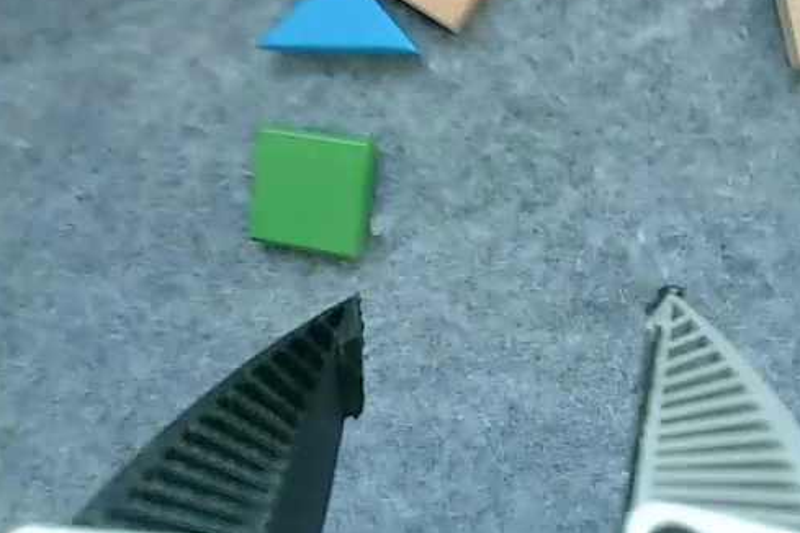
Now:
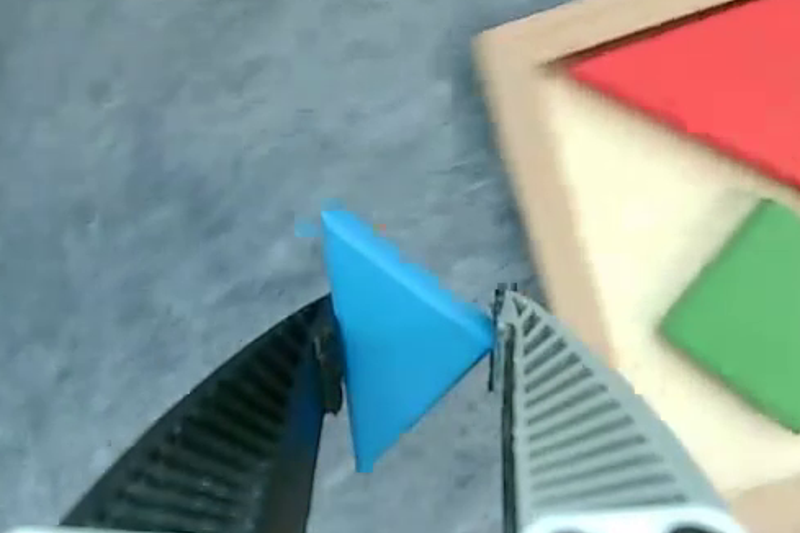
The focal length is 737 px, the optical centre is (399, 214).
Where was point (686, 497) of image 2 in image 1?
on the gripper
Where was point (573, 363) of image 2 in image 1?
on the gripper
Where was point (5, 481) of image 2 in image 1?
[243, 24]
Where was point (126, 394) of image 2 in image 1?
out of view
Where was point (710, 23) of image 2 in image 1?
out of view
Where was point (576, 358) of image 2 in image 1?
on the gripper
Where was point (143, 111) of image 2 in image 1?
out of view
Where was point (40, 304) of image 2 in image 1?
out of view
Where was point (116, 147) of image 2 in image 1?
out of view
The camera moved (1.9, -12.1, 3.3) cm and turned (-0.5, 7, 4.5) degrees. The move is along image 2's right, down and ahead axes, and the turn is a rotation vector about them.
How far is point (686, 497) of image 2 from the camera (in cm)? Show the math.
Same point in image 1: it moves with the camera, so can't triangulate
Estimated depth ~ 8.0 cm
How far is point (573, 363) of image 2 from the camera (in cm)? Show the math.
Same point in image 1: it moves with the camera, so can't triangulate
Estimated depth ~ 10.5 cm
